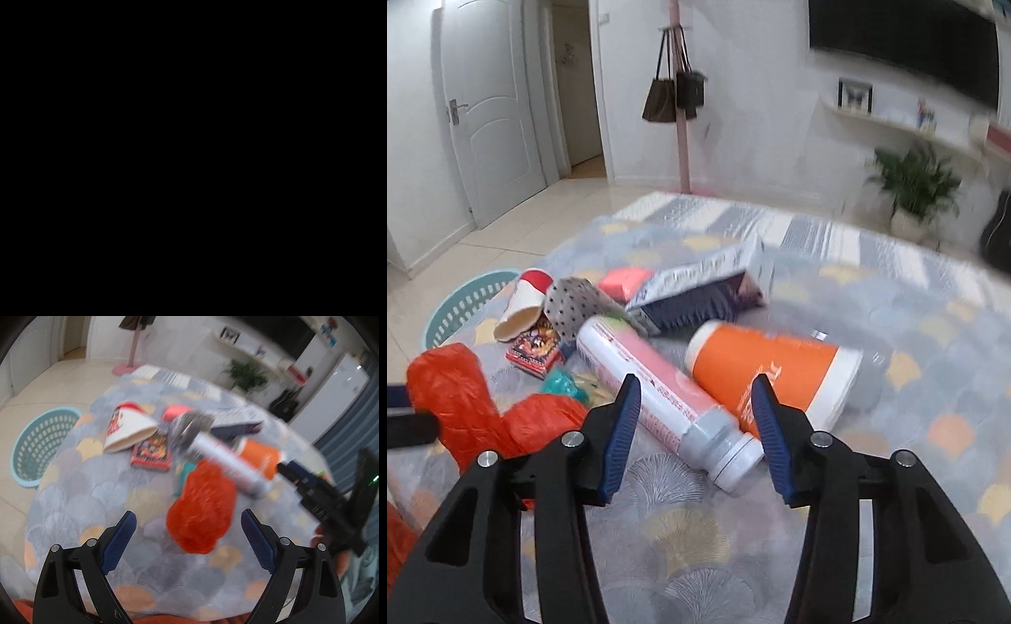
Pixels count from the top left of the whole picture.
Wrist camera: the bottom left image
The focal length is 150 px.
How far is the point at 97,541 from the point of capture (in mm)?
67

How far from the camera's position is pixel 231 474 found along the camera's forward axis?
9.11 inches

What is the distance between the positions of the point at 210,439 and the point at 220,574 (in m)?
0.209

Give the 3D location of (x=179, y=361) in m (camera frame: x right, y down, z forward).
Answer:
(-0.115, -1.234, 1.282)

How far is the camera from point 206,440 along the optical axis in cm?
22.5

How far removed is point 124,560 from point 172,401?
13.66 inches

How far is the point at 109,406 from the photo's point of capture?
0.258 metres

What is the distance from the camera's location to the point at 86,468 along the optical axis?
18.0 centimetres

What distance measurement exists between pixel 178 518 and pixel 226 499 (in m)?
0.049

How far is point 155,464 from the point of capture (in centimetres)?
20.8

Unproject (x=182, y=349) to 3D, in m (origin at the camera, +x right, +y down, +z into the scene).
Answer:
(-0.075, -1.321, 1.153)

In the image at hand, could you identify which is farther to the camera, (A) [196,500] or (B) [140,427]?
(B) [140,427]

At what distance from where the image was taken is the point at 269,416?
570 mm

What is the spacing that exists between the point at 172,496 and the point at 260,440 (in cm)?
32.5

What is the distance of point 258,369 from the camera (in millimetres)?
1222

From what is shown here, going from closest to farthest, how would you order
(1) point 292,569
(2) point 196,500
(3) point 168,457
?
(1) point 292,569
(2) point 196,500
(3) point 168,457
